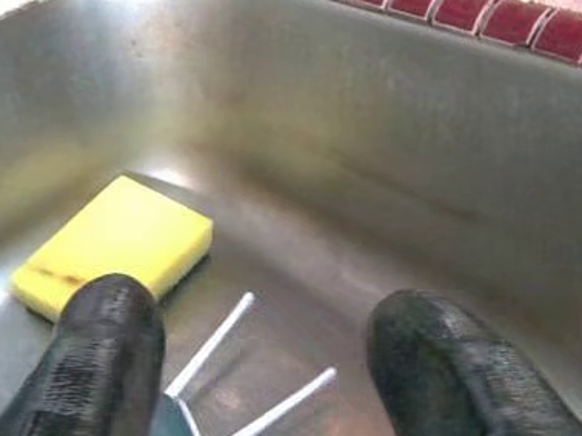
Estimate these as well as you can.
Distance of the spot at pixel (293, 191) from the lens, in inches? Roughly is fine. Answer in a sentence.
The image puts the spot at pixel (293, 191) at a depth of 13 inches.

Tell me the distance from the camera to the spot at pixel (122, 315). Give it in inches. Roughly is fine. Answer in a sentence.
The distance from the camera to the spot at pixel (122, 315) is 3 inches.

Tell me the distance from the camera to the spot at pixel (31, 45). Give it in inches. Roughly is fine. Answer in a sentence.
Along the camera's viewing axis, the spot at pixel (31, 45) is 11 inches out.

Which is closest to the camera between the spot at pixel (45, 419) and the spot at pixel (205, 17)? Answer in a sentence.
In this photo, of the spot at pixel (45, 419) and the spot at pixel (205, 17), the one closer to the camera is the spot at pixel (45, 419).

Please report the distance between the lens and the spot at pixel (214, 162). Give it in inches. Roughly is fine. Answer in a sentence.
The spot at pixel (214, 162) sits 14 inches from the camera.

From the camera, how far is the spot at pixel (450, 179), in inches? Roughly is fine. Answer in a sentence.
The camera's distance to the spot at pixel (450, 179) comes out to 11 inches.

